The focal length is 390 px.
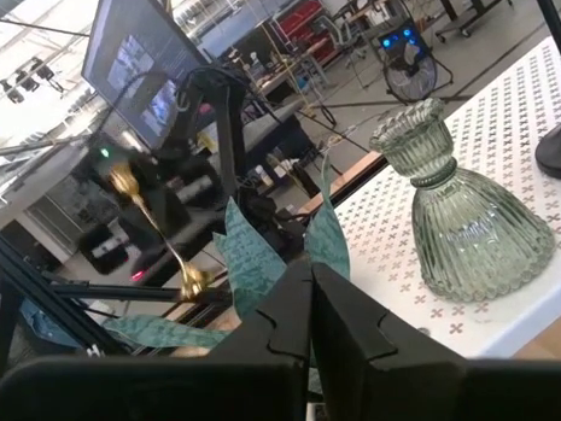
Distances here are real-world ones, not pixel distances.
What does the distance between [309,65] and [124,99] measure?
3866 millimetres

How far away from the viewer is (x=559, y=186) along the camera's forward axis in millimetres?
225

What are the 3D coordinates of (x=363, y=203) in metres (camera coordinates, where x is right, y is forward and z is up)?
(0.077, 0.363, 0.007)

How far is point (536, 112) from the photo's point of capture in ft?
0.988

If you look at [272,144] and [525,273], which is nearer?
[525,273]

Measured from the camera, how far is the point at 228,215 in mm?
300

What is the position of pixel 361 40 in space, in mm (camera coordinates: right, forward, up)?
(981, 4770, 2068)

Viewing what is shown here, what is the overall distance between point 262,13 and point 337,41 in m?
0.960

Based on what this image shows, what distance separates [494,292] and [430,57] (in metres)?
3.764

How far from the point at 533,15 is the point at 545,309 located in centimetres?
426.7

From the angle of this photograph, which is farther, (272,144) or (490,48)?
(490,48)

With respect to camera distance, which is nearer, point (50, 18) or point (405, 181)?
point (405, 181)

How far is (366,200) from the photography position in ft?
1.196

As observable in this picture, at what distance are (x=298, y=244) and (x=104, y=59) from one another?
0.935 metres

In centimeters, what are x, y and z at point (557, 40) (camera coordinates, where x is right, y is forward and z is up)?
(14.4, 20.5, 8.8)

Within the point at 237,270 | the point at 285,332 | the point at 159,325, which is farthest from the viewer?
the point at 237,270

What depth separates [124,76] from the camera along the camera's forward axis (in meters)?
1.206

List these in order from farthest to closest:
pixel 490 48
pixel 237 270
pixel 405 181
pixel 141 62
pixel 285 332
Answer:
pixel 490 48 > pixel 141 62 > pixel 405 181 > pixel 237 270 > pixel 285 332

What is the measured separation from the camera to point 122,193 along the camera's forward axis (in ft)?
1.571

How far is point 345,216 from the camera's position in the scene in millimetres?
363

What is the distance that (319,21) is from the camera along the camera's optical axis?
469.5cm

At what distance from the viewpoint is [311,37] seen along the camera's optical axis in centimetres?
473.1

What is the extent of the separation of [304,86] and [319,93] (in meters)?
0.201
